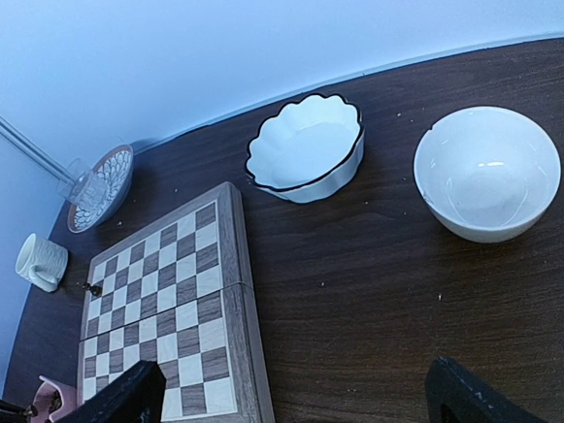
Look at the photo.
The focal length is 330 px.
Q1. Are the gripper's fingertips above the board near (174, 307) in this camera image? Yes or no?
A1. No

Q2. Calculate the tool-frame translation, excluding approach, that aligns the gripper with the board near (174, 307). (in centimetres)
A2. Left by 12.8 cm / down by 14.4 cm

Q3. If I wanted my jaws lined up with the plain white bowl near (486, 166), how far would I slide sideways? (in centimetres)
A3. Right by 16.9 cm

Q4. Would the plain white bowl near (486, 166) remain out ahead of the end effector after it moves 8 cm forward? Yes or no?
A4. Yes

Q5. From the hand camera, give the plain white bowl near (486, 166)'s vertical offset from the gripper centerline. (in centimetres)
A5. Up by 2.0 cm

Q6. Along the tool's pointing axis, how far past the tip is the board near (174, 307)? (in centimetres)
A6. 19.8 cm

